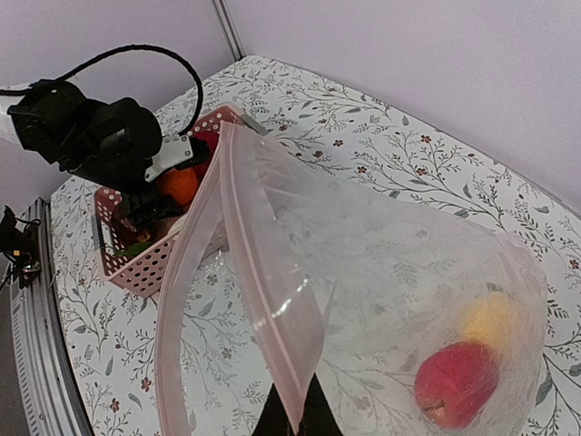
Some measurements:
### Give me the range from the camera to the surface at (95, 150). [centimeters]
28 centimeters

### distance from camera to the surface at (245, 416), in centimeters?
28 centimeters

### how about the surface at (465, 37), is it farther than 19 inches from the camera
no

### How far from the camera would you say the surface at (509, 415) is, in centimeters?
21 centimeters

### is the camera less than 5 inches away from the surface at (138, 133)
no

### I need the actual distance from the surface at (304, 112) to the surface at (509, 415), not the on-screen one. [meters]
0.57 meters

